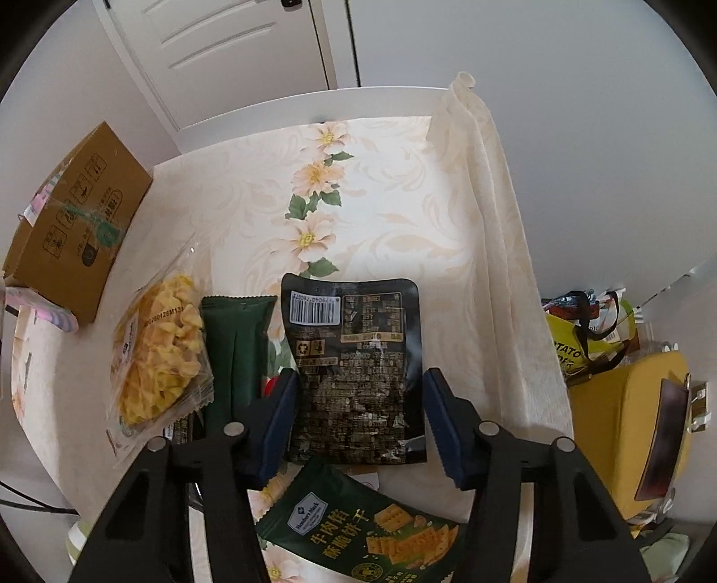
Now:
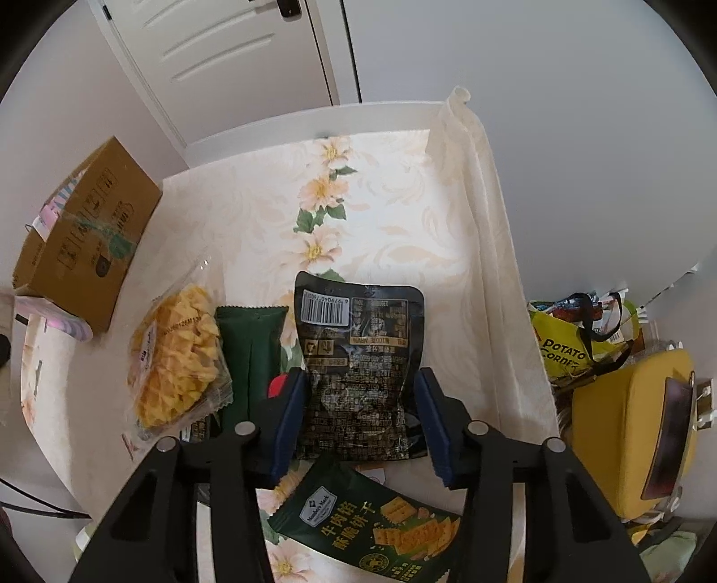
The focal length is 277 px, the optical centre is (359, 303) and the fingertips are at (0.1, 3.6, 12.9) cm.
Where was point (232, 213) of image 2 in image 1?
[222, 199]
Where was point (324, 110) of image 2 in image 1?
[321, 94]
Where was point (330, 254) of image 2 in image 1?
[324, 241]
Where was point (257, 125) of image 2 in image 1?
[252, 109]
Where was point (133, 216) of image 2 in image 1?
[122, 203]
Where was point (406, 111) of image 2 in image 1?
[407, 96]
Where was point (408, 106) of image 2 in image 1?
[410, 91]
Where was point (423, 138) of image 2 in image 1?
[424, 125]
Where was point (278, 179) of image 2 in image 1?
[272, 164]
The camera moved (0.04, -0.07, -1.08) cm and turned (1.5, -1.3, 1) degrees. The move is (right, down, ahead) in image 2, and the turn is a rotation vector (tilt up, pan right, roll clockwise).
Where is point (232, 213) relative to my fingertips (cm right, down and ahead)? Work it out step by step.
Match in image 1: (222, 199)
Lens distortion: too large to triangulate
Depth by eye ≈ 18.8 cm
Right of the camera ≈ -9.8 cm
Down from the camera ≈ -6.9 cm
Offset = (right, down, depth) - fingertips = (-9.8, -6.9, 18.8) - (0.1, 3.6, 12.9) = (-9.9, -10.5, 5.9) cm
Between the fingers? no
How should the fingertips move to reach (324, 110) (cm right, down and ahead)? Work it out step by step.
Match in image 1: (321, 94)
Lens distortion: too large to triangulate
Depth by eye ≈ 18.0 cm
Right of the camera ≈ -2.8 cm
Down from the camera ≈ -15.3 cm
Offset = (right, down, depth) - fingertips = (-2.8, -15.3, 18.0) - (0.1, 3.6, 12.9) = (-2.9, -18.9, 5.1) cm
Between the fingers? no
